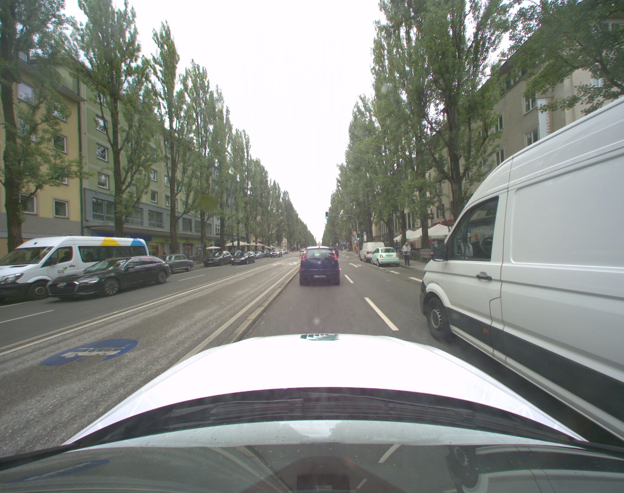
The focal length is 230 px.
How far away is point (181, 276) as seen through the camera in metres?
15.4

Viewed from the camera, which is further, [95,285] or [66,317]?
[95,285]

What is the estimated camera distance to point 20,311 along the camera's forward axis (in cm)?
707

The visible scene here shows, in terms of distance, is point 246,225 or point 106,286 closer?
point 106,286

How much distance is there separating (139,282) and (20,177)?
9.40 meters

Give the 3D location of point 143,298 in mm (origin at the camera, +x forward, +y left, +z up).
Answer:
(8031, 5942, -1819)

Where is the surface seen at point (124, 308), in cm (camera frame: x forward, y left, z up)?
(643, 528, -173)

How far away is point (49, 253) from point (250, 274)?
320 inches

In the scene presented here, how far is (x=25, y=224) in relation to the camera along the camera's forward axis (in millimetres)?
12875

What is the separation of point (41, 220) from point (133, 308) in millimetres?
21815

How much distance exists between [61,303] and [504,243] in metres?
12.4

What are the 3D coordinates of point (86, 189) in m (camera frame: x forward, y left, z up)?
(22.41, 22.09, 5.27)

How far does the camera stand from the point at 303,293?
7.89m

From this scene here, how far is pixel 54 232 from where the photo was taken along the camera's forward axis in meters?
19.6

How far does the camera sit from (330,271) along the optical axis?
29.8 ft

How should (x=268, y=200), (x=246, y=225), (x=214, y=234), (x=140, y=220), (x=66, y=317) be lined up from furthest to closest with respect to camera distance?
(x=268, y=200) > (x=246, y=225) > (x=214, y=234) > (x=140, y=220) > (x=66, y=317)

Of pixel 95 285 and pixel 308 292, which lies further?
pixel 95 285

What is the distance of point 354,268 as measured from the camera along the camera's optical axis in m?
16.6

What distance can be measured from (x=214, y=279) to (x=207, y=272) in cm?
584

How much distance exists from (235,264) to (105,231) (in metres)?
13.3

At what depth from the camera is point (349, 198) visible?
52031 millimetres

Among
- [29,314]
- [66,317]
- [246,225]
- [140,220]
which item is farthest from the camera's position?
[246,225]

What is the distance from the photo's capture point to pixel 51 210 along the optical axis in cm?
1944
